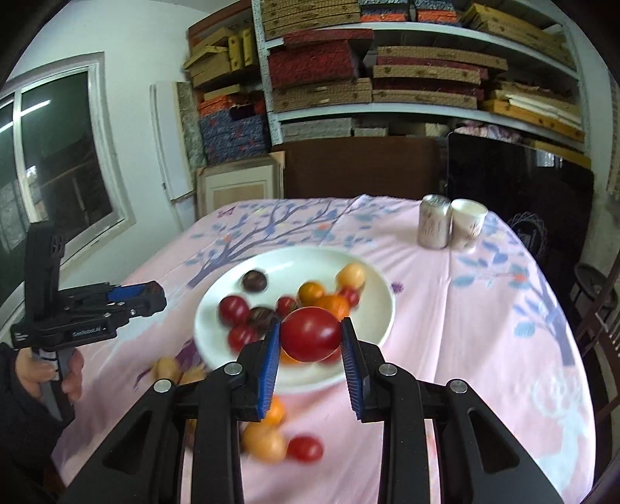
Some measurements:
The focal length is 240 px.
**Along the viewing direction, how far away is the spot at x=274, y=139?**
123 centimeters.

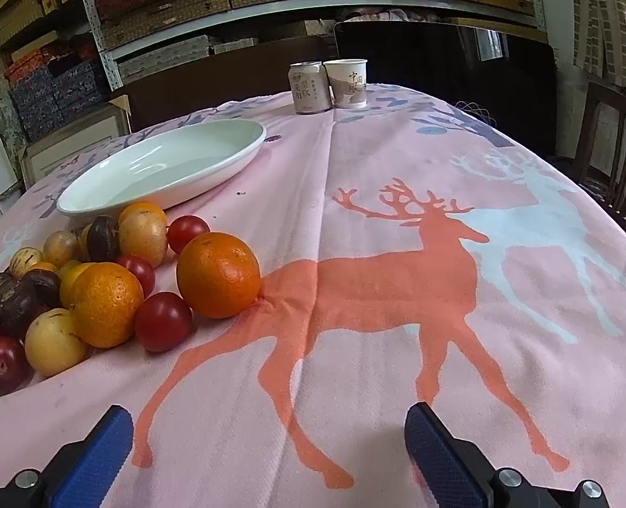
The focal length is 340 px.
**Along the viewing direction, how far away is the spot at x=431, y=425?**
9 centimeters.

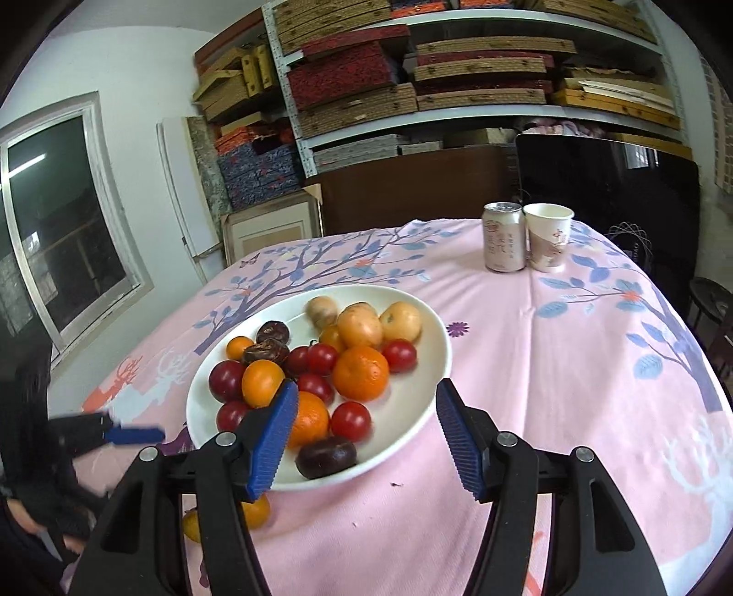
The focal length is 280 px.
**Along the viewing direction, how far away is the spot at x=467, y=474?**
7 centimeters.

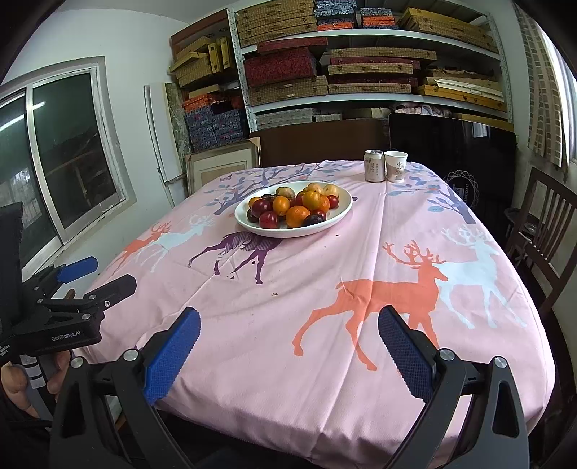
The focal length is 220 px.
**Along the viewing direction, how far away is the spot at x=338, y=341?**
22 centimeters.

